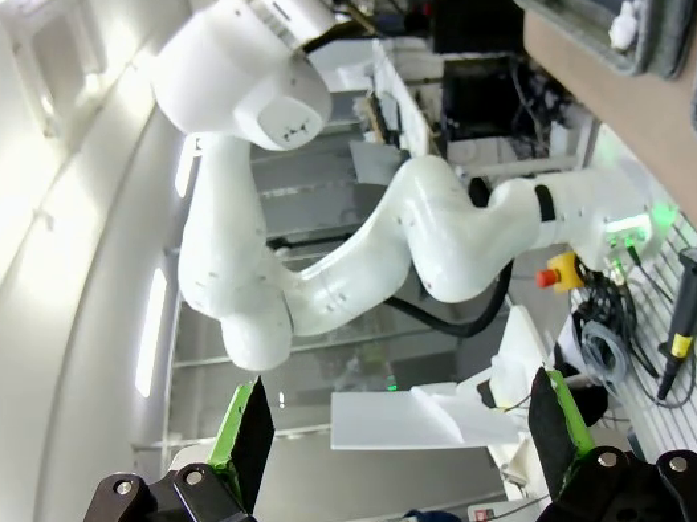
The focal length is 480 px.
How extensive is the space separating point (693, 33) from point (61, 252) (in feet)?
8.343

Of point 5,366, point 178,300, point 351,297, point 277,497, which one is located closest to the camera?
point 351,297

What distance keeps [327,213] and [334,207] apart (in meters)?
0.094

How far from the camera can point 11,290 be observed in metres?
1.730

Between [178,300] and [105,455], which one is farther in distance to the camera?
[178,300]

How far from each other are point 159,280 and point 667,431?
3.241 meters

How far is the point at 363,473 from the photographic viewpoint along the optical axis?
8.482 feet

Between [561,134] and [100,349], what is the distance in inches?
104.79

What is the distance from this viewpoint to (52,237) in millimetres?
2080

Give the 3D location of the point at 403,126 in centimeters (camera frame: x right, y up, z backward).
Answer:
(24.8, 61.1, -214.8)

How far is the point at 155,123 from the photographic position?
3562mm

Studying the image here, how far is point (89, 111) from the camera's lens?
8.225 feet

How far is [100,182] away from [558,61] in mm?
2692

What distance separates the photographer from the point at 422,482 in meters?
2.537

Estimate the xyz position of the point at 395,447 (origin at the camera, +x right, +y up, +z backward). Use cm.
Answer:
(8.4, -33.6, -83.3)

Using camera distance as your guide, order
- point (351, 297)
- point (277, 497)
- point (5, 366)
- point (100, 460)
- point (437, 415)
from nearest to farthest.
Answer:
point (351, 297)
point (437, 415)
point (5, 366)
point (100, 460)
point (277, 497)

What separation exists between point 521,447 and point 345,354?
7.209ft

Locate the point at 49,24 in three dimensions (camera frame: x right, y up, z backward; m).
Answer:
(-1.606, 1.264, -2.039)

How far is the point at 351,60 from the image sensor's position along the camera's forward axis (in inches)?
96.02

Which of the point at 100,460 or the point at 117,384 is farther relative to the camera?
the point at 117,384

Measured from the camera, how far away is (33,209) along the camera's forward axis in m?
1.932

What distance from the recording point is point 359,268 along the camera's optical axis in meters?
0.645

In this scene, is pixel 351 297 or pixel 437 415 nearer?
pixel 351 297
